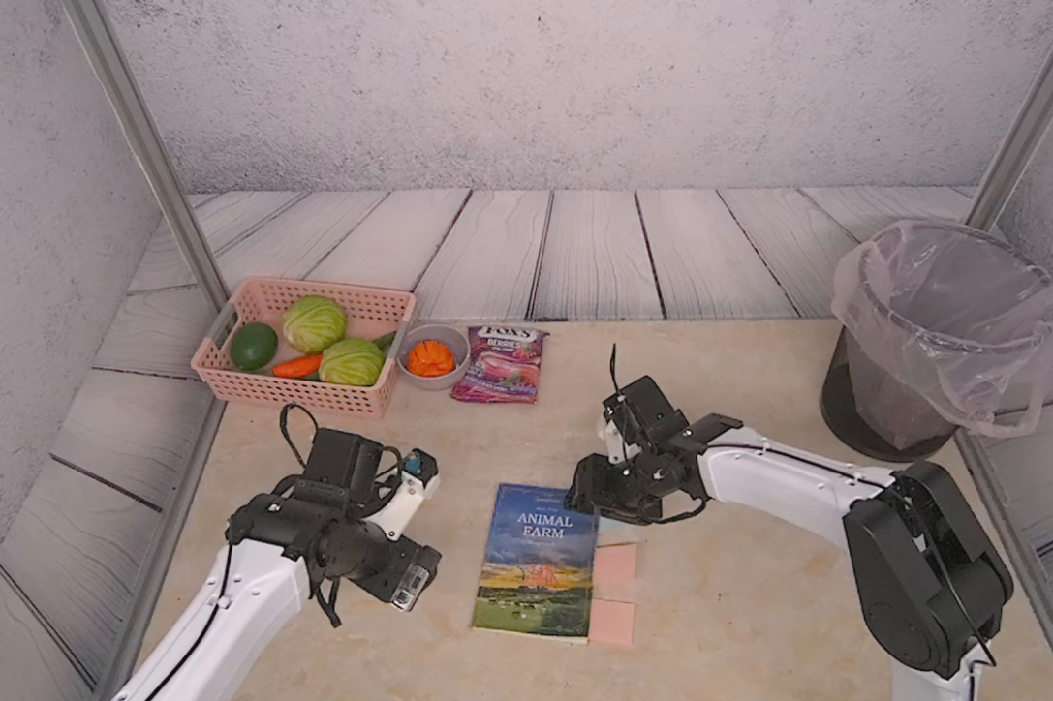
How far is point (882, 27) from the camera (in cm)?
90.5
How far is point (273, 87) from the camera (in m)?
0.964
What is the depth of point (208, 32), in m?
0.906
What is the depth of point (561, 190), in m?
1.082
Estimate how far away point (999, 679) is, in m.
0.858
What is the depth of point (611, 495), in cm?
85.1
